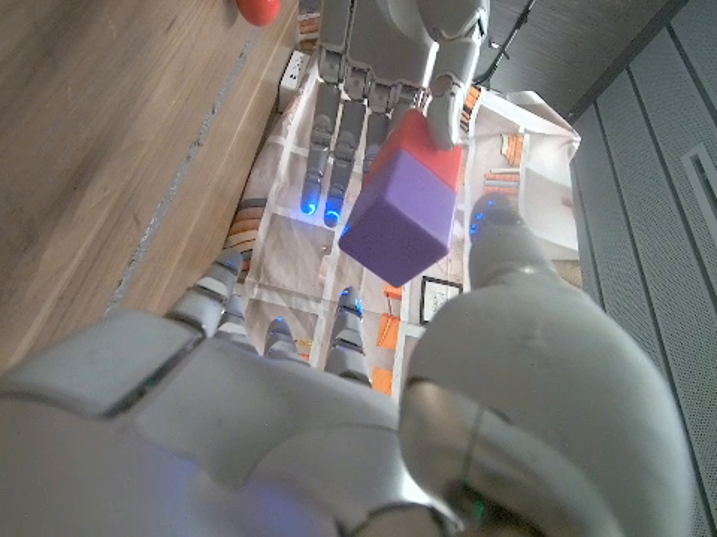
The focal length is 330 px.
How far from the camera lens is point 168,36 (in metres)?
0.296

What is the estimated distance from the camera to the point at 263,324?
60.2 cm

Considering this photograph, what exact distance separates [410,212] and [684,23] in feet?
7.529

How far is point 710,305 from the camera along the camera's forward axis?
47.12 inches

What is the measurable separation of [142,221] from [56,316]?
0.118 meters

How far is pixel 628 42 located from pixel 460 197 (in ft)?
5.638

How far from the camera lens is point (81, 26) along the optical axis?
0.202m

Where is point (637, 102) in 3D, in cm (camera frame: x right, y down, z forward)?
(133.7, -73.8, 168.6)

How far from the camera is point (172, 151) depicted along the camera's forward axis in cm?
35.3

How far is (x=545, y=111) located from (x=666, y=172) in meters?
0.854

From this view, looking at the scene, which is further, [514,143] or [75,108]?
[514,143]

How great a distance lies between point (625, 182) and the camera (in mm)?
1608

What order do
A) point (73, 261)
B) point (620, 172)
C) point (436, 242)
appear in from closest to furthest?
1. point (436, 242)
2. point (73, 261)
3. point (620, 172)

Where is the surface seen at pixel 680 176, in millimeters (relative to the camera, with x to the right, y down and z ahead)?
(1299, -341, 1415)

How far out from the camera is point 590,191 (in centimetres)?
174.4

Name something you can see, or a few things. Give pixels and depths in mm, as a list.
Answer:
- red block (423, 137): 176 mm
- purple block (404, 209): 146 mm

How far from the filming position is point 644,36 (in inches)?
68.32

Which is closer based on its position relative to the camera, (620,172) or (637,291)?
(637,291)
